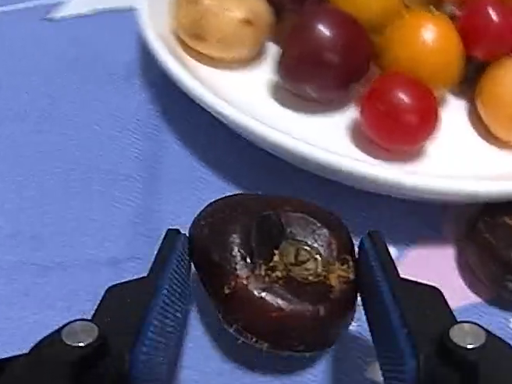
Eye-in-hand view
Width across the red fruit at 398,109, please. Measure in inches.
The real width of the red fruit at 398,109 is roughly 1.1 inches.
Camera distance of the red fruit at 398,109? Measure in inches.
Relative to the camera, the red fruit at 398,109 sits at a depth of 6.4 inches.
